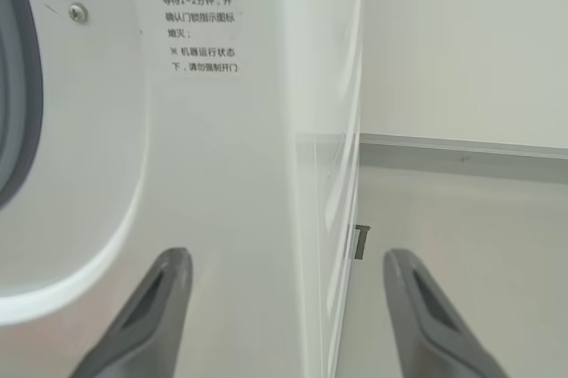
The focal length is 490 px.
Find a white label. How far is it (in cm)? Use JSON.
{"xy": [194, 0], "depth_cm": 19.0}
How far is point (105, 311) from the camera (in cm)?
33.0
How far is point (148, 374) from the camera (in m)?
0.083
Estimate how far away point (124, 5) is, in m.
0.213
